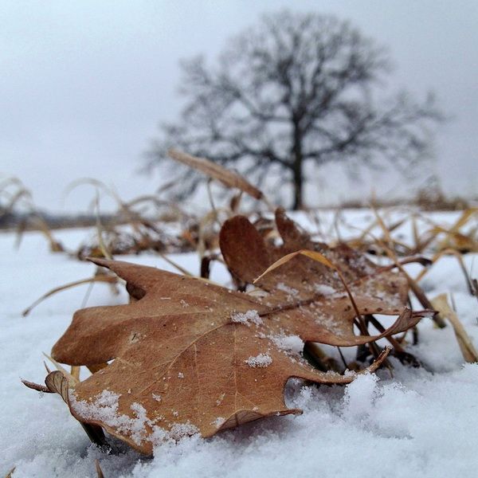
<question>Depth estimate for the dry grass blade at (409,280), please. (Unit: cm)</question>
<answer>26.1 cm</answer>
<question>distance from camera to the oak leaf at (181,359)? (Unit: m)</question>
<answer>0.195 m</answer>
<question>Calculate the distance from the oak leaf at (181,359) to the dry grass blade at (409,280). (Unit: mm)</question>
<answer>116 mm</answer>
